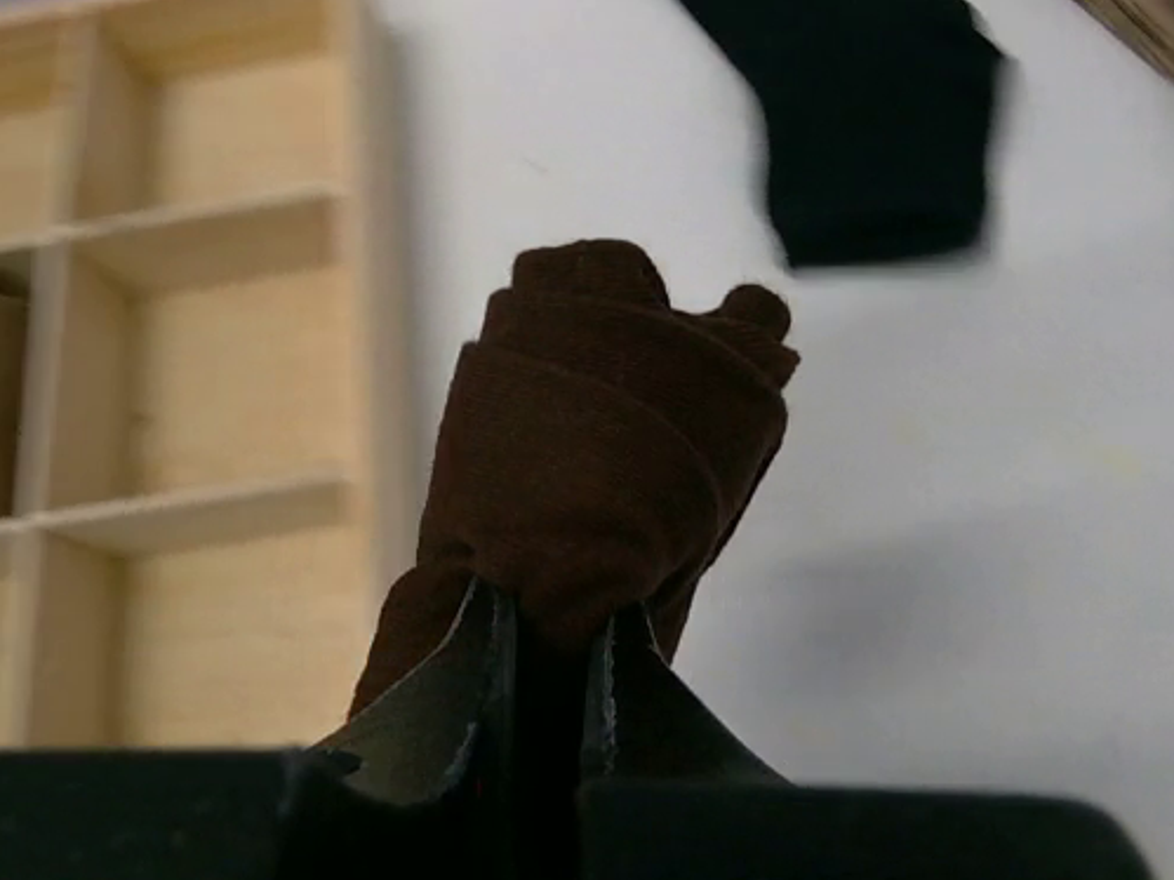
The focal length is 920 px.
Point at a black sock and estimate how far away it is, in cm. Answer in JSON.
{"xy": [866, 69], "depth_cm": 35.1}
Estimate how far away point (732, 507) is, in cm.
14.4
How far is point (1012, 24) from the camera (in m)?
0.370
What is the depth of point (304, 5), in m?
0.378
